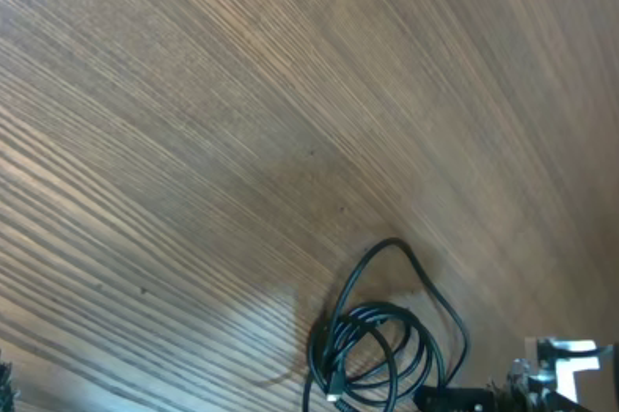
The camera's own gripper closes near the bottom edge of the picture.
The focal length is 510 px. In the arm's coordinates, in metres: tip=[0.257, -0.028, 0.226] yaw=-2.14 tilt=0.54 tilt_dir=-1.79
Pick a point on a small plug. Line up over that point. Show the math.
Small plug: at (349, 411)
Going straight down, the gripper lands at: (58, 171)
Error right in the image ≈ 0.239 m
Error up in the image ≈ -0.254 m
Image right, in the arm's axes = (cos(yaw), sin(yaw)) = (cos(-2.14), sin(-2.14)) = (-0.539, -0.842)
Image up, in the arm's axes = (-sin(yaw), cos(yaw)) = (0.842, -0.539)
Move = error right × image right + error up × image up = 0.239 × (-0.539, -0.842) + (-0.254) × (0.842, -0.539) = (-0.343, -0.064) m
Target = tip + move = (0.257, -0.028) + (-0.343, -0.064) = (-0.086, -0.092) m
Distance to move = √((-0.343)² + (-0.064)²) = 0.349 m
Lined up to begin with (within 0.02 m)? 0.349 ≥ 0.02, so no
